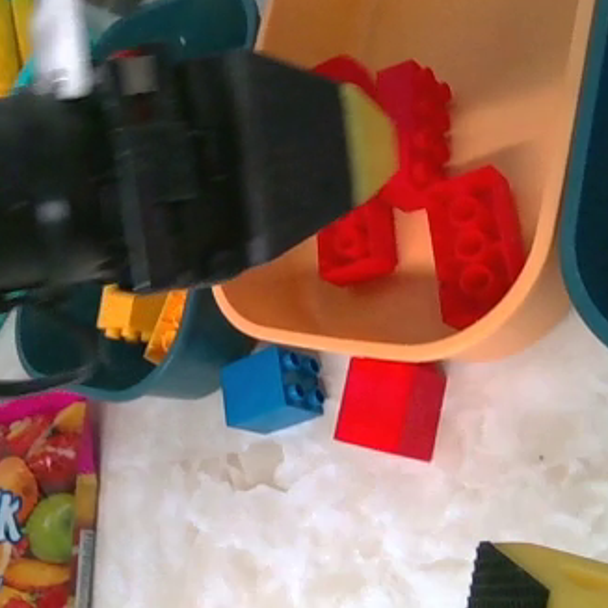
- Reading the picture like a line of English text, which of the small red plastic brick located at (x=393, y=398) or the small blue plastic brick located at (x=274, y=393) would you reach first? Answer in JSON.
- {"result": "the small blue plastic brick"}
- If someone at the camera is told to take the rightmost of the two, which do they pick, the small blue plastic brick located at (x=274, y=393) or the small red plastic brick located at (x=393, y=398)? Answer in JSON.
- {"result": "the small red plastic brick"}
